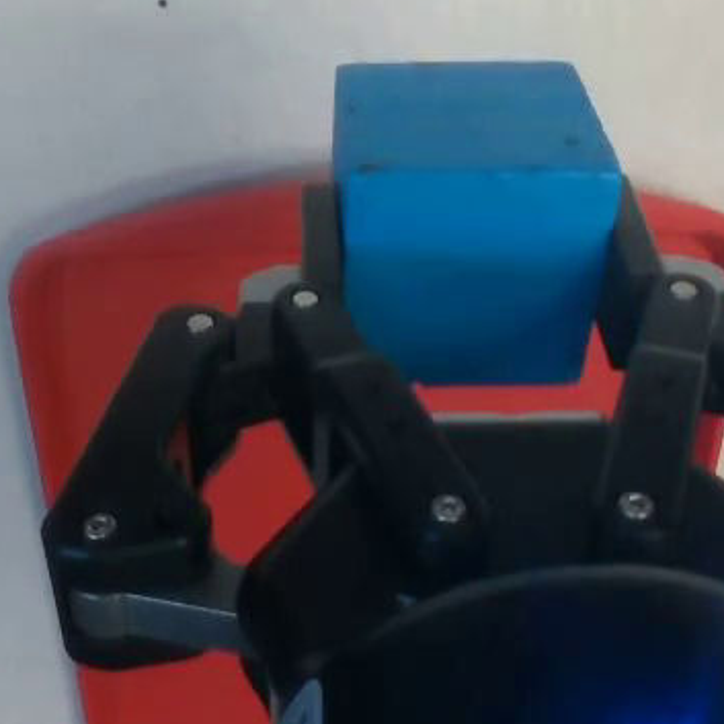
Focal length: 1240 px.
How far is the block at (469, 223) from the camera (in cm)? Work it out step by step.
Physical span ≈ 4.3 cm
Endpoints: (341, 223), (614, 223)
Span in pixels = 614 − 341 = 273 px
Distance from the camera = focal length × physical span / span in pixels = 1240 × 4.3 / 273 = 19.5 cm
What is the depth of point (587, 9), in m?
0.394
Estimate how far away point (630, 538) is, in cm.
13.2
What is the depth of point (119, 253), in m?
0.423
